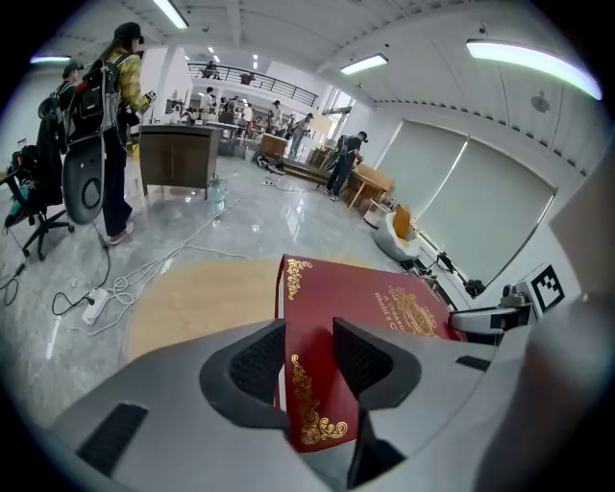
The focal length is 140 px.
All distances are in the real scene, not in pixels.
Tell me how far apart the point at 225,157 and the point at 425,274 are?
4.574 meters

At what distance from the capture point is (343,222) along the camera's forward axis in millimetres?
2323

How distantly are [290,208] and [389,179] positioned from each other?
246.8 centimetres

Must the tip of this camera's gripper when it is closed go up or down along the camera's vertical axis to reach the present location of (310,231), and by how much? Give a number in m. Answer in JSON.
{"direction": "up", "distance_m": 0.269}

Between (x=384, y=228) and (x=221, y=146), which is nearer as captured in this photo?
(x=384, y=228)

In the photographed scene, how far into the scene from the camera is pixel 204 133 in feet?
3.052

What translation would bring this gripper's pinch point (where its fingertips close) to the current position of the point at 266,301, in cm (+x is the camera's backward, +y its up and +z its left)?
(-29.1, -9.9, 12.8)

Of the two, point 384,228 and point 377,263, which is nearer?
point 377,263

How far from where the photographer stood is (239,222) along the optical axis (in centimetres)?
134.1

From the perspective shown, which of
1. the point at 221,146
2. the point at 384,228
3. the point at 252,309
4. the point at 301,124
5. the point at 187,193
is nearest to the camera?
the point at 252,309

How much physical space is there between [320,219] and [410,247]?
155.0 cm

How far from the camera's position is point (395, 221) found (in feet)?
7.029

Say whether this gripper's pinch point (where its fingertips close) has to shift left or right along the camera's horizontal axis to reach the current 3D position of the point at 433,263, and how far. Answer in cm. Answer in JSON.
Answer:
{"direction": "right", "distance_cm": 210.4}

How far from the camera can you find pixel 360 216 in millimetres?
2944

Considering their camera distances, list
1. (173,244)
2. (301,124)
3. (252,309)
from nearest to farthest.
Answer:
1. (252,309)
2. (173,244)
3. (301,124)

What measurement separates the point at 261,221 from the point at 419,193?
9.952 feet

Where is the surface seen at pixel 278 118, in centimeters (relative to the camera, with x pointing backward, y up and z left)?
(-348.8, 397.5, 89.8)

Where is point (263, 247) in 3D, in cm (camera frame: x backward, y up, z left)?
(-122.2, 1.3, 38.0)

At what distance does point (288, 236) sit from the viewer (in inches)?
57.82

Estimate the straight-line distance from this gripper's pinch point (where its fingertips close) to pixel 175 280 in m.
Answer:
0.441

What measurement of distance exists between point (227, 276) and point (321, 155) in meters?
5.498

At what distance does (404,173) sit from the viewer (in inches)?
106.03

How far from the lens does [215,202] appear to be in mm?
1433

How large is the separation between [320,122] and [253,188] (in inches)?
208.12

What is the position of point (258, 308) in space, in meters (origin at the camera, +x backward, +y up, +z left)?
(-0.374, -0.166, 0.138)

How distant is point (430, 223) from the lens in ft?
7.347
